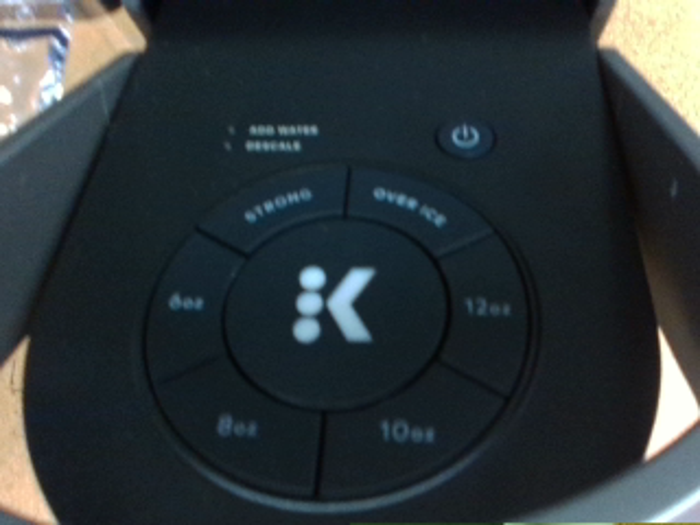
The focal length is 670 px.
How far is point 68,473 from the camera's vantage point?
0.115m

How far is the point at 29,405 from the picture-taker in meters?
0.121

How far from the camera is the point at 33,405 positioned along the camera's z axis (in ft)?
0.396

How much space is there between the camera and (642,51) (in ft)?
1.563

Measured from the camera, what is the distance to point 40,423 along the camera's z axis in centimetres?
11.9

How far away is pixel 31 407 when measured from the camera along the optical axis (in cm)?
12.1
